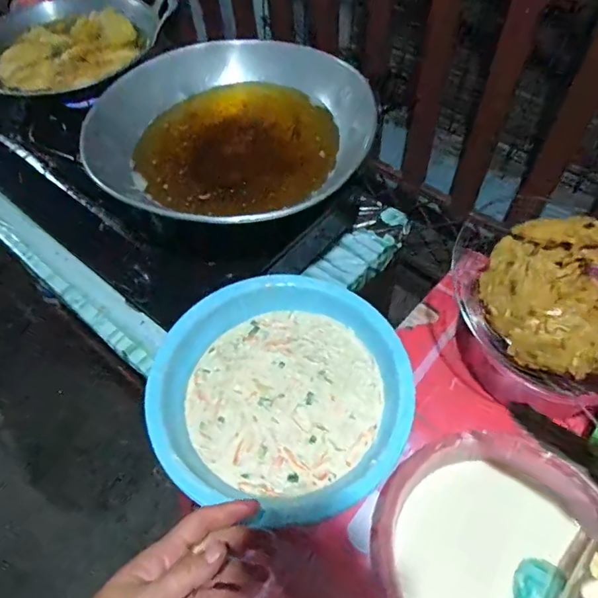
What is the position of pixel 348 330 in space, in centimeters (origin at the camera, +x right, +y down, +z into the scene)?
(6.3, 4.0, 58.2)

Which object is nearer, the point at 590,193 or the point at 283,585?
the point at 283,585

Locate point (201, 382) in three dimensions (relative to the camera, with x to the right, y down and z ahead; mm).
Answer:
(-119, 102, 557)

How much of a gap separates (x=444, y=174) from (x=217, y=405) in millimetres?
1036

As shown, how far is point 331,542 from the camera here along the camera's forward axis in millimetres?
514

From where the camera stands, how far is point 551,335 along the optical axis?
0.50 m

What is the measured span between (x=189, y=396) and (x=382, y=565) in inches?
10.83

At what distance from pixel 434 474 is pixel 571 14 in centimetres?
102.4

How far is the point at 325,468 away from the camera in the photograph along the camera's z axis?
494mm

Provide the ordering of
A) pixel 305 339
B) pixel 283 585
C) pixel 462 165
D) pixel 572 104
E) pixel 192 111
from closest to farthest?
pixel 283 585 → pixel 305 339 → pixel 192 111 → pixel 572 104 → pixel 462 165

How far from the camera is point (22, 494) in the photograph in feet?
3.83

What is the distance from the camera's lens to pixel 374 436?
0.51 meters

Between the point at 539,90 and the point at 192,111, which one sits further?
the point at 539,90

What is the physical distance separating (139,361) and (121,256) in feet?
0.52

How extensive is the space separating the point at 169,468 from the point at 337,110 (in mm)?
520

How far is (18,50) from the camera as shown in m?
0.77

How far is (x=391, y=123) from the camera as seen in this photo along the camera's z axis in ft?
4.22

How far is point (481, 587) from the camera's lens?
475mm

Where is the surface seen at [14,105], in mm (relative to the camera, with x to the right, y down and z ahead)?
(-452, -307, 727)

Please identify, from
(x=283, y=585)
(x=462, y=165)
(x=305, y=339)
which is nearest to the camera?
(x=283, y=585)

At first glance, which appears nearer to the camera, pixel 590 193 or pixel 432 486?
pixel 432 486

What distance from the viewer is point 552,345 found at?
501 millimetres

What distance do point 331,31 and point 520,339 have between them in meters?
1.15
